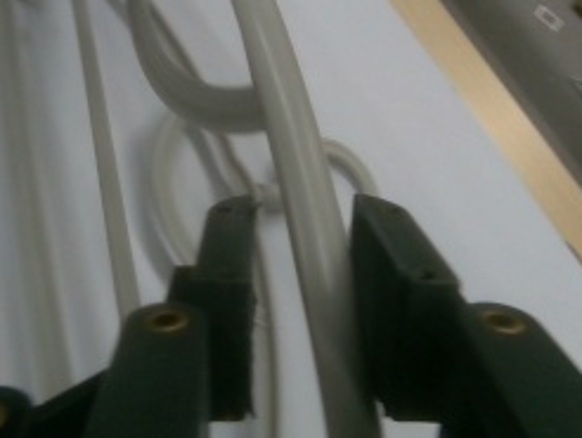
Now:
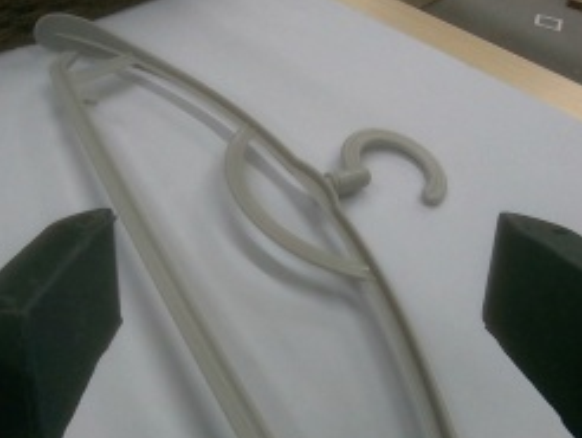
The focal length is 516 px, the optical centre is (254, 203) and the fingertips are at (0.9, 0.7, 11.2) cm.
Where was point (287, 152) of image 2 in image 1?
[229, 147]
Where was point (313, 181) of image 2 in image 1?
[243, 185]
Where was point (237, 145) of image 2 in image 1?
[179, 119]
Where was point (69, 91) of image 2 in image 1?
out of view
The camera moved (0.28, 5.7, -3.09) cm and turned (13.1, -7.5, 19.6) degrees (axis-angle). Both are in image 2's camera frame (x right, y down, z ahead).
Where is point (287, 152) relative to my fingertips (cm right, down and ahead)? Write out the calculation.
In image 1: (229, 147)
Lens distortion: small
Without the rotation = (229, 147) rotated by (-13.1, 7.5, -19.6) degrees = (298, 264)
Parallax in y = 264 - 152 = 112 px
Pixels from centre = 264 - 203 = 61 px
Depth = (focal length · move down - pixels from centre · move ahead) / parallax = (516 · 5.7 - 61 · (-3.09)) / 112 = (2941.2 - (-188.49)) / 112 = 3129.69 / 112 = 27.9 cm
Right of the camera = (x - centre x) · depth / focal length = (287 - 254) · 27.9 / 516 = 1.8 cm
Down from the camera = (y - centre y) · depth / focal length = (152 - 203) · 27.9 / 516 = -2.8 cm
Offset = (right, down, depth) - fingertips = (1.8, -2.8, 27.9) - (0.9, 0.7, 11.2) = (0.9, -3.5, 16.7) cm
Between the fingers? no
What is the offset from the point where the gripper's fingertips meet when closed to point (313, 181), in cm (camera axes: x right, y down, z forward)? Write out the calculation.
In image 1: (243, 185)
Lens distortion: small
Without the rotation = (243, 185) rotated by (-13.1, 7.5, -19.6) degrees = (325, 295)
Parallax in y = 295 - 181 = 114 px
Pixels from centre = 295 - 203 = 92 px
Depth = (focal length · move down - pixels from centre · move ahead) / parallax = (516 · 5.7 - 92 · (-3.09)) / 114 = (2941.2 - (-284.28)) / 114 = 3225.48 / 114 = 28.3 cm
Right of the camera = (x - centre x) · depth / focal length = (313 - 254) · 28.3 / 516 = 3.2 cm
Down from the camera = (y - centre y) · depth / focal length = (181 - 203) · 28.3 / 516 = -1.2 cm
Offset = (right, down, depth) - fingertips = (3.2, -1.2, 28.3) - (0.9, 0.7, 11.2) = (2.3, -1.9, 17.1) cm
Between the fingers? no
